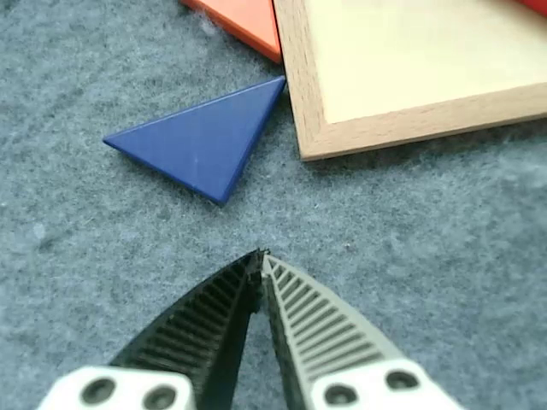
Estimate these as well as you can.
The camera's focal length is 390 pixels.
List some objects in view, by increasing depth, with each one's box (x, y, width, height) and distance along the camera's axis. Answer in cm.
1. blue triangle block: [103, 76, 182, 127]; 12.8 cm
2. orange block: [179, 0, 102, 62]; 12.8 cm
3. wooden tray: [274, 0, 273, 160]; 13.2 cm

